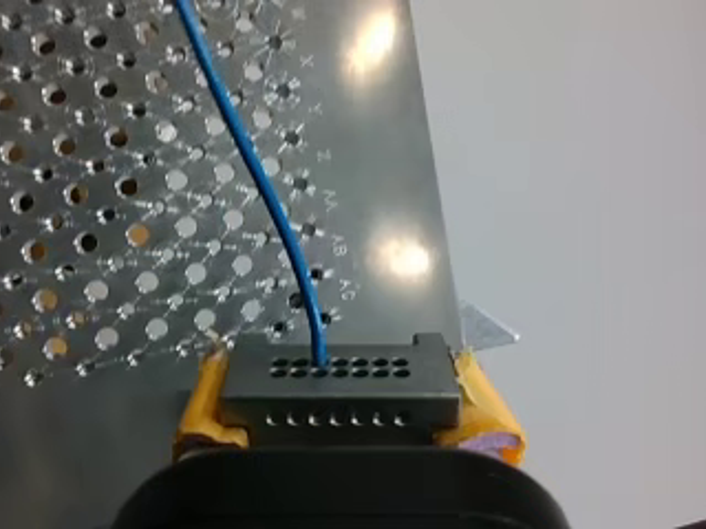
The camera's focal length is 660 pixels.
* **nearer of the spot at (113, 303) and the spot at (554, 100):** the spot at (113, 303)
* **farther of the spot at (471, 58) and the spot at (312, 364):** the spot at (471, 58)
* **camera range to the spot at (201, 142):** 27.4 cm
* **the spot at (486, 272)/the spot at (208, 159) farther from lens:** the spot at (486, 272)
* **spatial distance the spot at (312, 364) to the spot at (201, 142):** 17.3 cm
